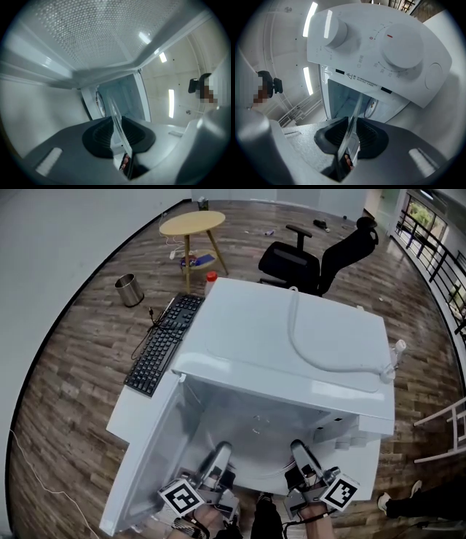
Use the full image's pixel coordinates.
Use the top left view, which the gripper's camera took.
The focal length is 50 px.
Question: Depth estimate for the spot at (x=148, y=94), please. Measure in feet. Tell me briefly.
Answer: The camera is 12.1 ft from the spot at (x=148, y=94).

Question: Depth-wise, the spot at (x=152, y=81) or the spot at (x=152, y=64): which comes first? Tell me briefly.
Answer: the spot at (x=152, y=64)

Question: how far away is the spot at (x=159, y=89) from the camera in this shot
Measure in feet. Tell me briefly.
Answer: Roughly 8.8 ft from the viewpoint.

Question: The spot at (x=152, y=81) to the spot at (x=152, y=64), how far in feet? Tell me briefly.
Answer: 3.4 ft or so.

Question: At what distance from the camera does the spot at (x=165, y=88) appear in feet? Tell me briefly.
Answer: Around 7.3 ft.

